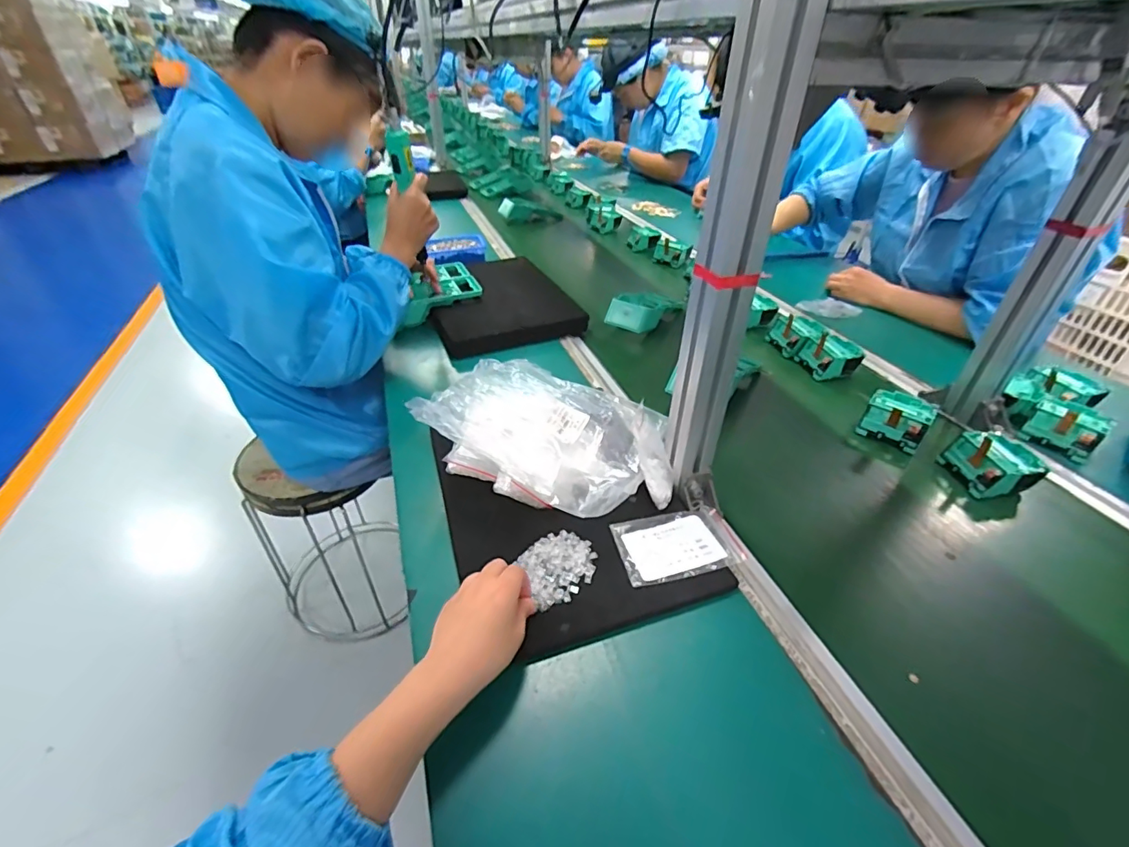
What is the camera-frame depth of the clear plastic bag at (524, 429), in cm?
58.8
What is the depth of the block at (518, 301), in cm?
97.1
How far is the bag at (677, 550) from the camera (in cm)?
50.9
